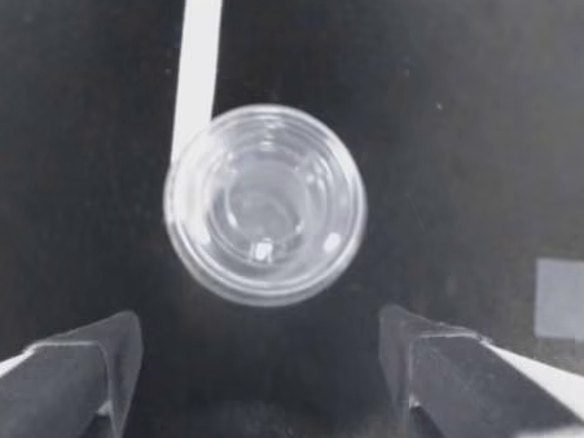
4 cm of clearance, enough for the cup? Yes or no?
no
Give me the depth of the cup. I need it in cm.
21.3 cm
